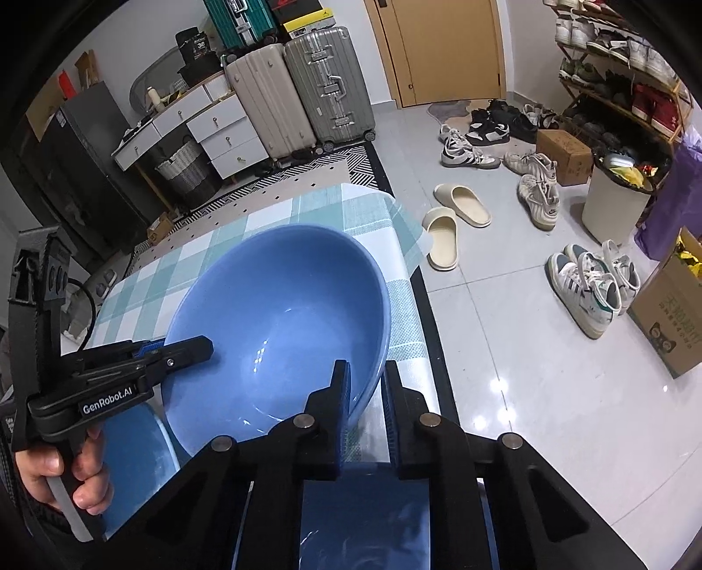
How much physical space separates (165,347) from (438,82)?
2546 millimetres

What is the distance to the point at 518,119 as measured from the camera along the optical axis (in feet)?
3.836

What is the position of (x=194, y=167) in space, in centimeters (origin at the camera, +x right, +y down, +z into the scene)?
(-123.8, -98.0, 148.7)

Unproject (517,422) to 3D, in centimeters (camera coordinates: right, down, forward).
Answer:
(40.2, 31.8, 57.2)

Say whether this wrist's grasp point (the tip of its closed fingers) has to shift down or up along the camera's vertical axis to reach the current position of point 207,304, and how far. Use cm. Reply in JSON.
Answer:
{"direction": "up", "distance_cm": 3.4}

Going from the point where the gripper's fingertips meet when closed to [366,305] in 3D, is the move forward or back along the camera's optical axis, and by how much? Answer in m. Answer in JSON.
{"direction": "forward", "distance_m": 0.055}

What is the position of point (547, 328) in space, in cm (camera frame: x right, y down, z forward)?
(55.6, 8.2, 67.3)

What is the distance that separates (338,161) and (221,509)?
166.1 cm

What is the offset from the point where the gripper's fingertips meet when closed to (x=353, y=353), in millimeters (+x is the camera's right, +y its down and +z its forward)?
(-8, 0, 60)

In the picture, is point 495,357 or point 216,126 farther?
point 216,126

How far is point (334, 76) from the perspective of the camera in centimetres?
113.1

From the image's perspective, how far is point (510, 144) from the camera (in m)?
1.183

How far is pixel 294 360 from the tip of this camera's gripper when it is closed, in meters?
0.099

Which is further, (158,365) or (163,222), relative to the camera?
(163,222)

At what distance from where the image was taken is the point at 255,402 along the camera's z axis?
189 millimetres

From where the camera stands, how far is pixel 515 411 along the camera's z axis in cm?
58.9

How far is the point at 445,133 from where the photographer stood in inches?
50.93

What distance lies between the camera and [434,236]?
3.039 ft

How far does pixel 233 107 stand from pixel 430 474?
1.875 meters

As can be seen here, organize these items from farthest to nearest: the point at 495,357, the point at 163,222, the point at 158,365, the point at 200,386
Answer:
the point at 163,222
the point at 495,357
the point at 200,386
the point at 158,365

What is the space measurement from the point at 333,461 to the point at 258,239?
0.194m

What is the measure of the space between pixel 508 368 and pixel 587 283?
347mm

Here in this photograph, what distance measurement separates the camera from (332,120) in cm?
138.0

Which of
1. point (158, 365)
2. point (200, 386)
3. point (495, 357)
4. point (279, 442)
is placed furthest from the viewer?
point (495, 357)

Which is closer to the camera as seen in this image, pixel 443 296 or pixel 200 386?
pixel 200 386

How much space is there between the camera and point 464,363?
700 millimetres

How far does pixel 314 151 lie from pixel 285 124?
0.276 metres
